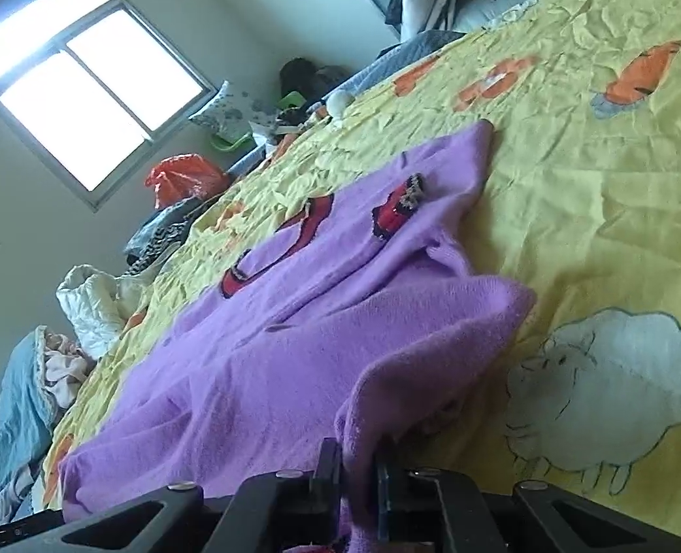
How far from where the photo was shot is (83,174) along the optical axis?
234.4 centimetres

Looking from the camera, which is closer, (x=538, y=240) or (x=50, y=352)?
(x=538, y=240)

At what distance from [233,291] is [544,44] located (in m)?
0.416

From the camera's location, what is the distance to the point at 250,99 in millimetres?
2767

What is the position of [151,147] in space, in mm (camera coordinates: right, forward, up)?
(-1063, 2576, 753)

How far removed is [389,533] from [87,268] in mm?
1211

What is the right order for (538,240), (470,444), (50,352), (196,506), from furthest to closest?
1. (50,352)
2. (538,240)
3. (470,444)
4. (196,506)

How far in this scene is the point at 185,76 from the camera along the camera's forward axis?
278.1 cm

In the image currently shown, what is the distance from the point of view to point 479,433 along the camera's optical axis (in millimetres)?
159

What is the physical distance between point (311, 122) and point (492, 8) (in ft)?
3.786

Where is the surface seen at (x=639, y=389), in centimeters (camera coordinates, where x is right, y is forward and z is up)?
(9.0, 12.4, -3.2)

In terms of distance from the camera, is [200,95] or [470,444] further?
[200,95]

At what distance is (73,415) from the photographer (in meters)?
0.726

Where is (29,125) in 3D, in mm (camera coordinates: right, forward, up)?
(-1684, 2189, 872)

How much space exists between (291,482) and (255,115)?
2.842 metres

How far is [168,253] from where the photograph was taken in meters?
1.122

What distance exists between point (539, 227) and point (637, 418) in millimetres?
122

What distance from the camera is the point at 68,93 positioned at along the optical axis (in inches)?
92.22

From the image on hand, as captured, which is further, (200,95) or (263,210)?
(200,95)

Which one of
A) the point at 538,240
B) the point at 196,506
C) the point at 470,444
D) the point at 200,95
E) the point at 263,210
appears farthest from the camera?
the point at 200,95

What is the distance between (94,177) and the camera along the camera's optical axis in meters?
2.382

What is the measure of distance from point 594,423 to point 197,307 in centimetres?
49.6

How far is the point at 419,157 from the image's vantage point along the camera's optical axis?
404 millimetres
